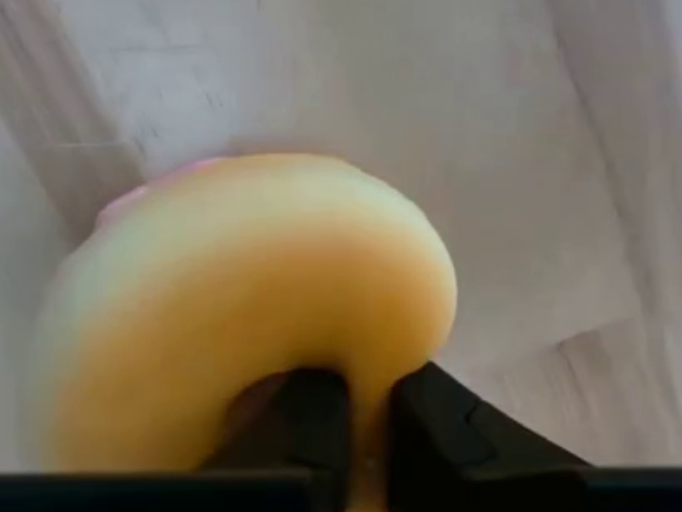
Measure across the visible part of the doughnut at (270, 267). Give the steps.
Actual size ≈ 5.7 cm
Edge pixels: (47, 297), (399, 378)
Apparent size = √((399 − 47)² + (378 − 297)²) = 361 px
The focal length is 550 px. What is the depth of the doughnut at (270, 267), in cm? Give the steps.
Depth = focal length × actual size ÷ apparent size = 550 × 5.7 ÷ 361 = 8.7 cm
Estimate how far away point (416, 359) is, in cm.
8.8
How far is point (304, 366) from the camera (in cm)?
8.6
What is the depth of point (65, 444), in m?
0.09
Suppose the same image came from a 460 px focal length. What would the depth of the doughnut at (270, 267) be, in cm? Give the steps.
Depth = focal length × actual size ÷ apparent size = 460 × 5.7 ÷ 361 = 7.3 cm
